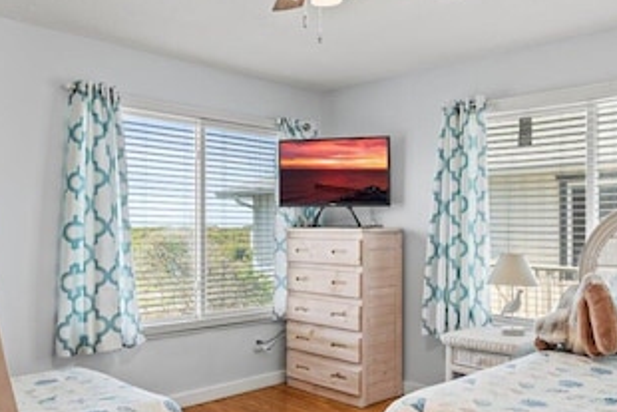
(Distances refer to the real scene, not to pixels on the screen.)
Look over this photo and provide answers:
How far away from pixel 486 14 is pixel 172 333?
2.93 metres

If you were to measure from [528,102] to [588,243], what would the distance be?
1028 mm

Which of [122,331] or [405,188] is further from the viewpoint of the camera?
[405,188]

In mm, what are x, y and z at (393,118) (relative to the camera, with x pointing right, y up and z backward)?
(686, 687, -4658)

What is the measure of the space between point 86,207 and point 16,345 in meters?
0.89

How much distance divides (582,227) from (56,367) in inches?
132

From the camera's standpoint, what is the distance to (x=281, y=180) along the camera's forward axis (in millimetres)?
4702

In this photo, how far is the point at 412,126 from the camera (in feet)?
14.8

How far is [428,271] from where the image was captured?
419cm

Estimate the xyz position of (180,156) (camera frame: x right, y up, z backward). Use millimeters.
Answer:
(-914, 352, -4377)

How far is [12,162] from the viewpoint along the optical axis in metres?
3.55

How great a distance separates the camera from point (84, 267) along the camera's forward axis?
12.0 feet

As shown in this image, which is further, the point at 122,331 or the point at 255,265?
the point at 255,265

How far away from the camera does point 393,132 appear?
183 inches

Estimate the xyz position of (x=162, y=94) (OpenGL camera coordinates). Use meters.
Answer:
(-0.99, 0.76, -4.21)

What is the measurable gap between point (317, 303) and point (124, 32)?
7.52 feet

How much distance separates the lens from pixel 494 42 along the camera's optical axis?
3762 millimetres

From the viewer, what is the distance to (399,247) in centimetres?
448

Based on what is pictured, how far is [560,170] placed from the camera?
12.1ft

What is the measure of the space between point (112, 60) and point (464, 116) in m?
2.37

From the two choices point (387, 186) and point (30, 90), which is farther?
point (387, 186)
